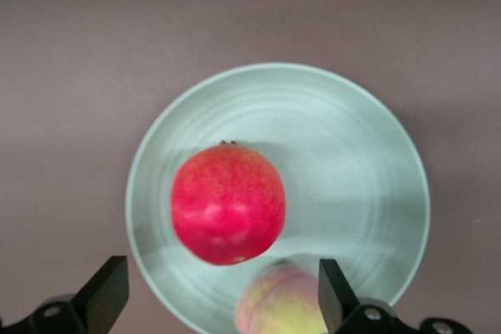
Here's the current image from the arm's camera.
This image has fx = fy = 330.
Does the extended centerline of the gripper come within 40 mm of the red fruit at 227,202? Yes.
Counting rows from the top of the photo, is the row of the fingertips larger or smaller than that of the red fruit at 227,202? Larger.
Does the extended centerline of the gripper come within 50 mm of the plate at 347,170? No.
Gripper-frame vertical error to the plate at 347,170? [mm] Up: 28 mm.
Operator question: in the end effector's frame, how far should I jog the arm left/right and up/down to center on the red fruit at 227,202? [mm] Left: 1 mm and up: 21 mm.
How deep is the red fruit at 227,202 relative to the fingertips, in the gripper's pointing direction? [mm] 39 mm.
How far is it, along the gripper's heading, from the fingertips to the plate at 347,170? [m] 0.102 m.
